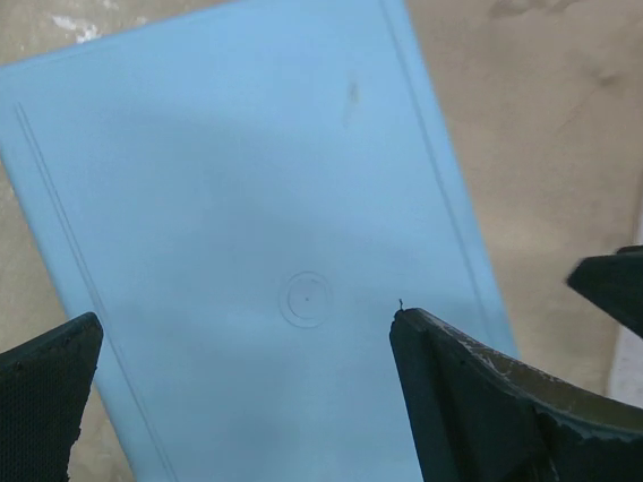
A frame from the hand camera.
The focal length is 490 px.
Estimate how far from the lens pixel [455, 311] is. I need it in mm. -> Depth: 241 mm.
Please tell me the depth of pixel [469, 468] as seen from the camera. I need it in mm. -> That's 102 mm.
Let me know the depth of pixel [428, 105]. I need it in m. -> It's about 0.235 m away.
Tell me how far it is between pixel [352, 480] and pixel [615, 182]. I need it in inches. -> Approximately 11.8 in.
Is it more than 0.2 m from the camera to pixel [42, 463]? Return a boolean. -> False
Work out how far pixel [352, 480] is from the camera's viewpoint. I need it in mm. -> 223 mm from the camera.
